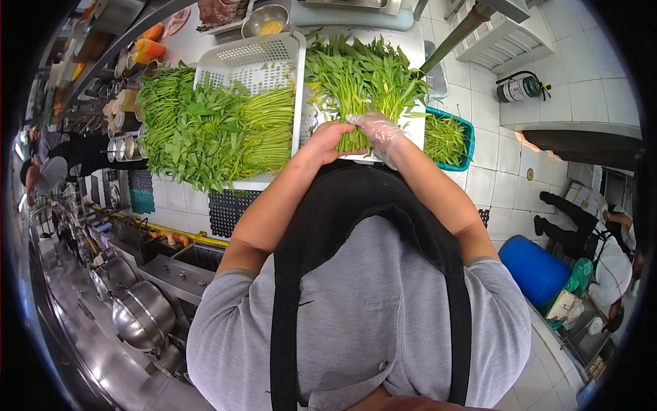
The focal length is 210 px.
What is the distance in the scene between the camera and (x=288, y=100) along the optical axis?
0.537 m

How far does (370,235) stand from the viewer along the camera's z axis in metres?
0.272

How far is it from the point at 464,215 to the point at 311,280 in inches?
12.09

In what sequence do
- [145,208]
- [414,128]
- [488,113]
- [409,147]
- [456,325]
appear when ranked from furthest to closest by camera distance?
1. [145,208]
2. [488,113]
3. [414,128]
4. [409,147]
5. [456,325]

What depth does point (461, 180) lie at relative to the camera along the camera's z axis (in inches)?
53.98

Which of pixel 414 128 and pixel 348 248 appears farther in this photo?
pixel 414 128

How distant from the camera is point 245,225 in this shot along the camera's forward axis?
0.391 meters

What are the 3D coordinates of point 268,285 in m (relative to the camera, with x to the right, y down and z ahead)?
(-0.070, 0.097, 0.225)

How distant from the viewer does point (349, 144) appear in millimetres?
484

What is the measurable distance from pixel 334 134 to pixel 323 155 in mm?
53

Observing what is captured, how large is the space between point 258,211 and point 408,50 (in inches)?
24.44

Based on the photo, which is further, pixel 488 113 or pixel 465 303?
pixel 488 113

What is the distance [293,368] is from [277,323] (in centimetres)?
5.0

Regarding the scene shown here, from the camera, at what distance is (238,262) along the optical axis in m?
0.307

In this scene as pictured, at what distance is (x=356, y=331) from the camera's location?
17.3 cm

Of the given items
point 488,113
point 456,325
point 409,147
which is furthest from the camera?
point 488,113

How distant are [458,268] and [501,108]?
72.00 inches

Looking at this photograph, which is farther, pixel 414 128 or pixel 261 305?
pixel 414 128

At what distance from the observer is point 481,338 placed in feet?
0.459

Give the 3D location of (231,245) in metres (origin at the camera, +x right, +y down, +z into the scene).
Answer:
(-0.186, 0.081, 0.366)

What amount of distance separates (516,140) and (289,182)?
6.470 feet

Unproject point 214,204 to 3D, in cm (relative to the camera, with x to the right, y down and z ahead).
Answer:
(-97.3, 1.3, 161.1)

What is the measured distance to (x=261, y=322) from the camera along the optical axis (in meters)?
0.179
